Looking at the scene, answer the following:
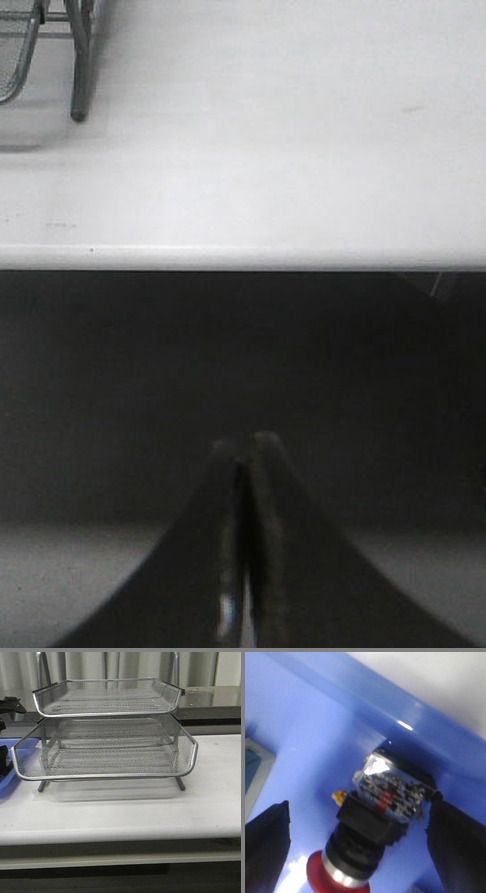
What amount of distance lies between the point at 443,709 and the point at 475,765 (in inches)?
1.53

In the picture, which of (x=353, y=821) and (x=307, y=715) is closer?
(x=353, y=821)

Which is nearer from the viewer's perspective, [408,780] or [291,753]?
[408,780]

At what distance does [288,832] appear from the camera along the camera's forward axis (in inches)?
4.49

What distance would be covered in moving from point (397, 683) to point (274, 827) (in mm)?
95

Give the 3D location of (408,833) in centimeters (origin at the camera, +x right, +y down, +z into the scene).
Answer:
(2.5, 3.6, 14.9)

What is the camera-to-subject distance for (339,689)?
0.12m

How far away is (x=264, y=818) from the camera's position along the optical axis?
9.4 centimetres

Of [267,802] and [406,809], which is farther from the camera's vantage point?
[267,802]

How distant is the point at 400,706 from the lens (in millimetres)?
108

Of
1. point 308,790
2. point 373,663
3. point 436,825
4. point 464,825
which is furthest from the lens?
point 308,790

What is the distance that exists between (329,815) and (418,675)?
9.9cm

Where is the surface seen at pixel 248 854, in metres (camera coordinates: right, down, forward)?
(-0.036, 0.025, 0.076)

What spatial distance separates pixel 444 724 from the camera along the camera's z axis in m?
0.10

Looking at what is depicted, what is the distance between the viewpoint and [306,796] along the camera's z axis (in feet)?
0.52

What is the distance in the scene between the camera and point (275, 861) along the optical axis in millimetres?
96

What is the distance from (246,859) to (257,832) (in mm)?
11

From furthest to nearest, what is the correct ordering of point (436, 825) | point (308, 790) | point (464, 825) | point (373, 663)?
point (308, 790) → point (373, 663) → point (436, 825) → point (464, 825)

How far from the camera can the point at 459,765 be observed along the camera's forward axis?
0.367 feet

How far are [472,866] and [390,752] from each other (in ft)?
0.22

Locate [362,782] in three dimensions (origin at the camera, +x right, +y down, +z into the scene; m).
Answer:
(-0.001, 0.005, 0.119)

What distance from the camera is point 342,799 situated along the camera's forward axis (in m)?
0.13
